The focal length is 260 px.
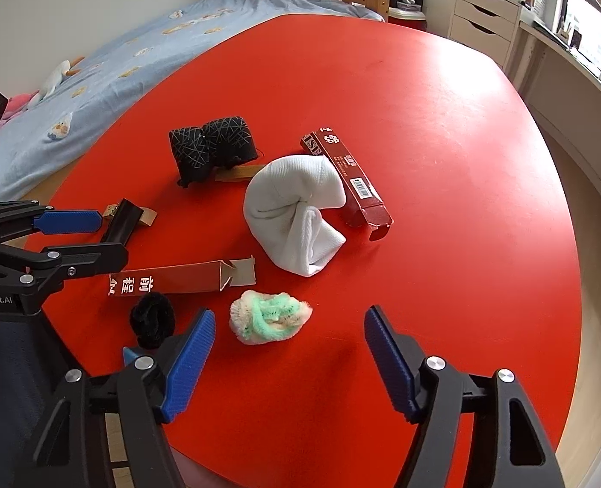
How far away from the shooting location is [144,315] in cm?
10.8

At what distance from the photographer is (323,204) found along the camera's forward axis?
127mm

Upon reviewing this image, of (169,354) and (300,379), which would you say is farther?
(300,379)

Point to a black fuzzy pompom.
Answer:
(152, 319)

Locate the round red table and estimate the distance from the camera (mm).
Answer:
[438,148], 192 mm

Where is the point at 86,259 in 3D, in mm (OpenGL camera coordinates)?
(-111, -8, -103)

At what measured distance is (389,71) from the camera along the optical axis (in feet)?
0.876

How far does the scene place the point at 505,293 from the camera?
0.422ft

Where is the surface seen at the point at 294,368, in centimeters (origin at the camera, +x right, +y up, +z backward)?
(-0.3, -6.1, -11.9)

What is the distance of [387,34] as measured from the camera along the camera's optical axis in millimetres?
361

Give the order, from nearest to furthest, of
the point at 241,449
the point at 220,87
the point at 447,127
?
the point at 241,449, the point at 447,127, the point at 220,87

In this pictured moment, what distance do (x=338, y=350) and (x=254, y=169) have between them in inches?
5.09

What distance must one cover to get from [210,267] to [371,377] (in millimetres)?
99

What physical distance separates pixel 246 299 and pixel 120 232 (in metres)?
0.110

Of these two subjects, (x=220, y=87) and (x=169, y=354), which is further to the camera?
(x=220, y=87)

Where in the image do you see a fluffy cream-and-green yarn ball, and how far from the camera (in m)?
(270, 317), 0.116 m

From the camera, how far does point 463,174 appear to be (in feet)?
0.580

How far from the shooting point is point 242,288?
141 millimetres

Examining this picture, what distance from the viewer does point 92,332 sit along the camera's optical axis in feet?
0.416

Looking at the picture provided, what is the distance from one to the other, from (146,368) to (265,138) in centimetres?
18.7

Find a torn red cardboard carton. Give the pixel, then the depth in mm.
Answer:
(181, 278), 129 mm
